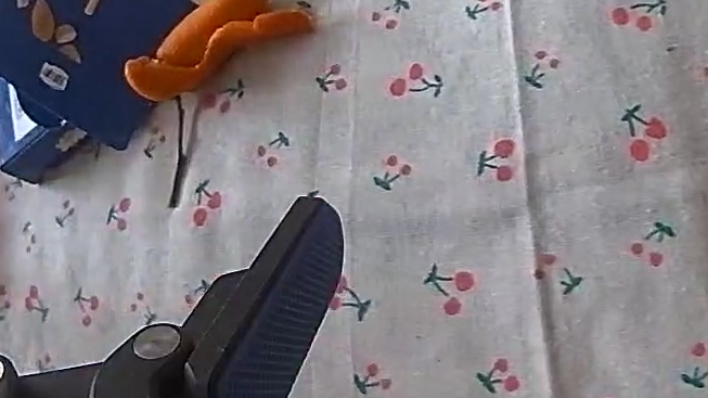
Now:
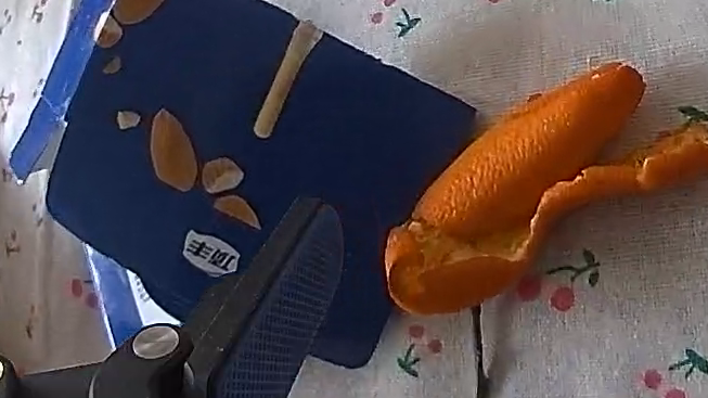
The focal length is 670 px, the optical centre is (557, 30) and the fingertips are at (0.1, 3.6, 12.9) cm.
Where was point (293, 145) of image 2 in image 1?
[103, 20]
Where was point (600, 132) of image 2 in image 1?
[245, 7]
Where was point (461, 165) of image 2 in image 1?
[178, 26]
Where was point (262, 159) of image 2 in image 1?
[87, 26]
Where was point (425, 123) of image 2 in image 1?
[171, 10]
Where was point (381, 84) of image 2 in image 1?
out of view
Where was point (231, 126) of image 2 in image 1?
[74, 8]
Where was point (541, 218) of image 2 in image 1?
[210, 52]
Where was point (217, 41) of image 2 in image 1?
out of view
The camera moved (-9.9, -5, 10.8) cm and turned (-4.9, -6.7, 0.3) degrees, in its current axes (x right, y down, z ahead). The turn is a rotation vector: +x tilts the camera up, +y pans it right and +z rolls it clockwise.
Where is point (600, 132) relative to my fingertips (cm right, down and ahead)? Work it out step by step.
Match in image 1: (245, 7)
Lens distortion: too large to triangulate
Depth ≈ 13.6 cm
Right of the camera = (x − centre x) × depth ÷ focal length = (600 − 557) × 13.6 ÷ 670 = 0.9 cm
Down from the camera = (y − centre y) × depth ÷ focal length = (132 − 30) × 13.6 ÷ 670 = 2.1 cm
Offset = (right, down, depth) − fingertips = (0.9, 2.1, 13.6) − (0.1, 3.6, 12.9) = (0.8, -1.5, 0.7) cm
Between the fingers? maybe
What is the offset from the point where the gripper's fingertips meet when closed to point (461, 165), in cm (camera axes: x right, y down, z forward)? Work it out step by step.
Match in image 1: (178, 26)
Lens distortion: large, but it mostly cancels out here
With the camera's turn undone = (178, 26) rotated by (4.9, 6.7, -0.3) degrees = (274, -28)
Parallax in y = -28 − 165 = -193 px
Pixels from centre = -28 − 30 = -58 px
Depth = (focal length × move down − pixels from centre × move ahead) ÷ parallax = (670 × (-5) − (-58) × 10.8) ÷ (-193) = (-3350 − (-626.4)) ÷ (-193) = -2723.6 ÷ (-193) = 14.1 cm
Right of the camera = (x − centre x) × depth ÷ focal length = (461 − 557) × 14.1 ÷ 670 = -2.0 cm
Down from the camera = (y − centre y) × depth ÷ focal length = (165 − 30) × 14.1 ÷ 670 = 2.8 cm
Offset = (right, down, depth) − fingertips = (-2.0, 2.8, 14.1) − (0.1, 3.6, 12.9) = (-2.1, -0.8, 1.2) cm
Between the fingers? maybe
